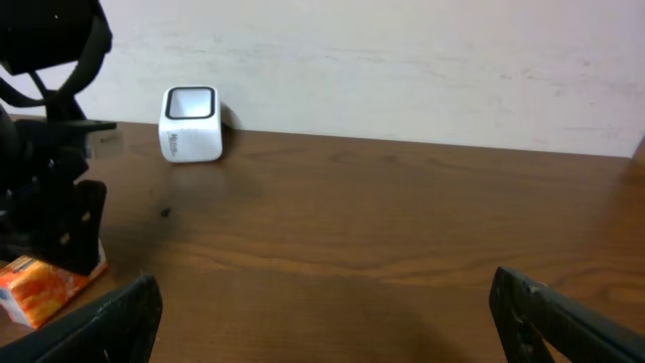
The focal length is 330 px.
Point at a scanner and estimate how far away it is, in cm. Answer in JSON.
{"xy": [192, 124], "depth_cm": 47.6}
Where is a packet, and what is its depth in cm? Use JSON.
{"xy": [45, 285], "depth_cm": 25.6}
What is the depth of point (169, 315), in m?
0.272
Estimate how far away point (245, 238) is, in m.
0.359
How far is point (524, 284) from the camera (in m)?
0.079
